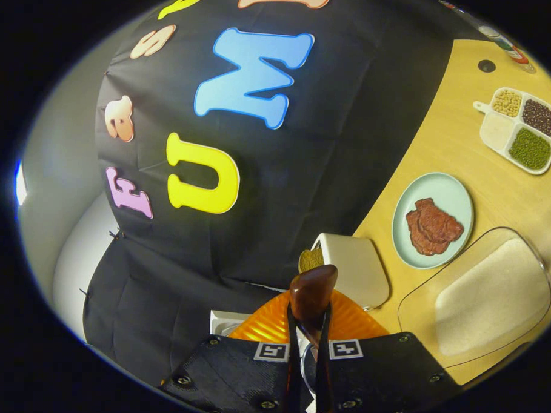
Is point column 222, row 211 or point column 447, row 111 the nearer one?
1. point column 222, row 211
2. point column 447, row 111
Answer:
2
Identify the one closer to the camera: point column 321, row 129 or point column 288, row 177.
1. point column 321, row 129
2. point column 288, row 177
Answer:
1
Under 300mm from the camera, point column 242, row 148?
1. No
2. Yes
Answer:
1
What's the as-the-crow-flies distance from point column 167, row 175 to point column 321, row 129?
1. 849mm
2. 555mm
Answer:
2
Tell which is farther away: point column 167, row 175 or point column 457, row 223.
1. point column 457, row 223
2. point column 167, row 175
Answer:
2
